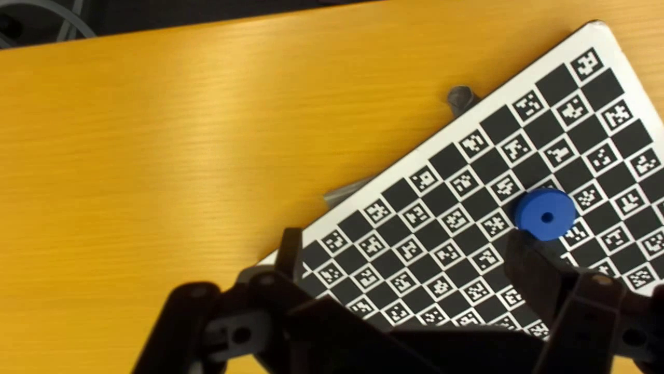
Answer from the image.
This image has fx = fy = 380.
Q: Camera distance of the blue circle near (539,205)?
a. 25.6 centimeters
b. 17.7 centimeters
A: a. 25.6 centimeters
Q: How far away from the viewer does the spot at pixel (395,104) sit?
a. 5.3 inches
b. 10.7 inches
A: b. 10.7 inches
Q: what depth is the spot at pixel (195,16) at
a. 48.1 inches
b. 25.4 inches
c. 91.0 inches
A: a. 48.1 inches
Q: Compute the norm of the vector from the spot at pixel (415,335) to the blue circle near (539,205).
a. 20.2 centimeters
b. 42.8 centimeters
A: a. 20.2 centimeters
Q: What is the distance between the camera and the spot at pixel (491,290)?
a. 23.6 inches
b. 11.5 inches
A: b. 11.5 inches
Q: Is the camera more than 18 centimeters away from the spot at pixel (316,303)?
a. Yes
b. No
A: b. No
